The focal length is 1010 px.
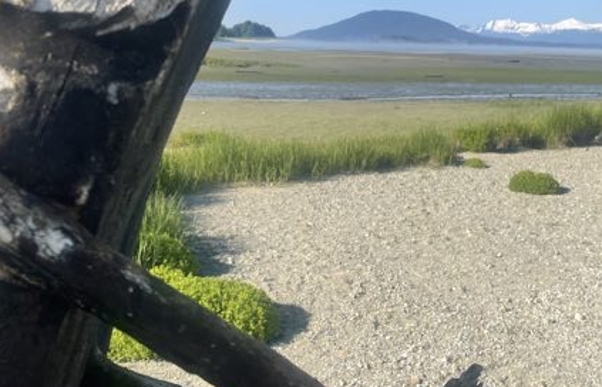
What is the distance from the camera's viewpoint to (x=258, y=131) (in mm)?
26438

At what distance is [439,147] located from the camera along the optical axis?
66.5 feet

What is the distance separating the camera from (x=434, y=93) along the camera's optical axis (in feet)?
156

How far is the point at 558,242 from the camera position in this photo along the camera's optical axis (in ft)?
43.8

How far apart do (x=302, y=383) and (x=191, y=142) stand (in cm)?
1896

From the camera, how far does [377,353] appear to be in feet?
28.3

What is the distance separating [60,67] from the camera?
1.25 meters

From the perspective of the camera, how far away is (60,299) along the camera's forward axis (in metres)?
1.28

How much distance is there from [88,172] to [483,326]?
28.0 ft

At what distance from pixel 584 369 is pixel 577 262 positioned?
4.14 m

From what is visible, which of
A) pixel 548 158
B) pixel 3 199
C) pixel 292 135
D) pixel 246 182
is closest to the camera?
pixel 3 199

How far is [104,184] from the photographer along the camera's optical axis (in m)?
1.28

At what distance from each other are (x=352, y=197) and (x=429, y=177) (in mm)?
2535

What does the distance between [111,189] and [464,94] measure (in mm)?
46805

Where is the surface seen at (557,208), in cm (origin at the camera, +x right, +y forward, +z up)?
(401, 1575, -23)

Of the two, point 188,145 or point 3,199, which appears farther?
point 188,145

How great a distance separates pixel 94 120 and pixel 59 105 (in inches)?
1.8

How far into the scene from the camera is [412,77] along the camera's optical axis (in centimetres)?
6161

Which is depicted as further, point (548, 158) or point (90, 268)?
point (548, 158)

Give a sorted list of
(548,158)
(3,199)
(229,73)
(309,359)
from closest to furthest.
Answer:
1. (3,199)
2. (309,359)
3. (548,158)
4. (229,73)

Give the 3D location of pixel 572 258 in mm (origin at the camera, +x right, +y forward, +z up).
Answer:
(3362, 12453, -800)

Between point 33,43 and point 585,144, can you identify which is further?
point 585,144

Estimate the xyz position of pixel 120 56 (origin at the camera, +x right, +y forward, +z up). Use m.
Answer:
(-0.23, 1.26, 0.17)
